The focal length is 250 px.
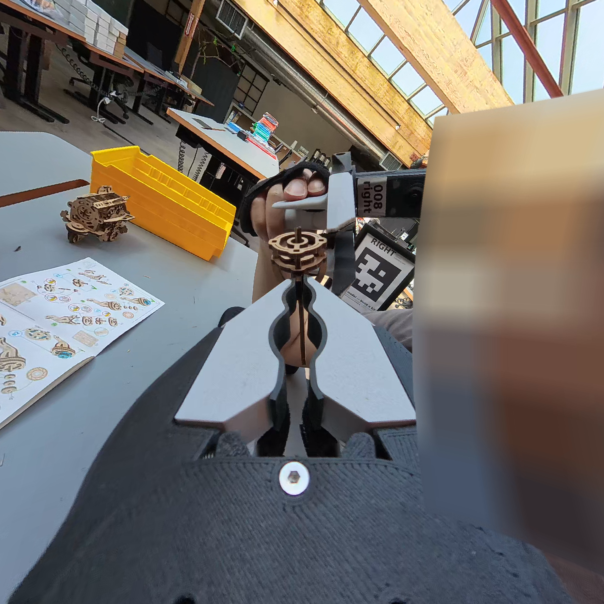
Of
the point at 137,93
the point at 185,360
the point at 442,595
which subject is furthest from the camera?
the point at 137,93

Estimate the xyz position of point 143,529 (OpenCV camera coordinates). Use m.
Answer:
(-0.027, 0.039, 0.044)

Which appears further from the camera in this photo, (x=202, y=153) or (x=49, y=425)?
(x=202, y=153)

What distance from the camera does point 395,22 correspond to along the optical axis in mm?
3230

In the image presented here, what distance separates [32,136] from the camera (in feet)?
1.94

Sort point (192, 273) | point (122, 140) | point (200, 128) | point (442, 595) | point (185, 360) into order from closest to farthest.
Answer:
point (442, 595) < point (185, 360) < point (192, 273) < point (200, 128) < point (122, 140)

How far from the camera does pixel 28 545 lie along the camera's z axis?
0.19m

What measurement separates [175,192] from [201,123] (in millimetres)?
1454

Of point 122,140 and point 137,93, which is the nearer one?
point 122,140

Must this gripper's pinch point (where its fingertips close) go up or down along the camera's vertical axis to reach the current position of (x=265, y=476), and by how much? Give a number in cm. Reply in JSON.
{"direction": "down", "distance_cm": 4.9}

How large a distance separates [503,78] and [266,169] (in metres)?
5.60

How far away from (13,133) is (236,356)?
34.11 inches

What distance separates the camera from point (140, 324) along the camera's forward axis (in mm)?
390

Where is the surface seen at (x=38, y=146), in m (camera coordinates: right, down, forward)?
(-0.599, -0.354, 0.576)

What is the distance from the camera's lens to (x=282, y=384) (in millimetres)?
75

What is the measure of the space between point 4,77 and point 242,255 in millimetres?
3624

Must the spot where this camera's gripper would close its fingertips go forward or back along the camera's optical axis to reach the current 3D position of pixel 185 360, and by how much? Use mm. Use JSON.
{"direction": "back", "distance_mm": 71}

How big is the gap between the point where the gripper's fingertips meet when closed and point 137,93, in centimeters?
499.3

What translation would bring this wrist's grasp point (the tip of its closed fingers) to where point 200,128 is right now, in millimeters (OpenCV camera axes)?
(-626, -1055, 1408)

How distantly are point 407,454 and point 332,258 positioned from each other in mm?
163

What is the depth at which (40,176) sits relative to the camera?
50.4cm

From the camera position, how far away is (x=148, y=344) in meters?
0.37

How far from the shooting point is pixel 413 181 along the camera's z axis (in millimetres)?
238

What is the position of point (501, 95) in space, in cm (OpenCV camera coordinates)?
(287.4, -298.3, 365.5)

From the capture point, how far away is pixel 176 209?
1.813ft

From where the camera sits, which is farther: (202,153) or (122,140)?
(202,153)

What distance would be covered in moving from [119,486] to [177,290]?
1.611 ft
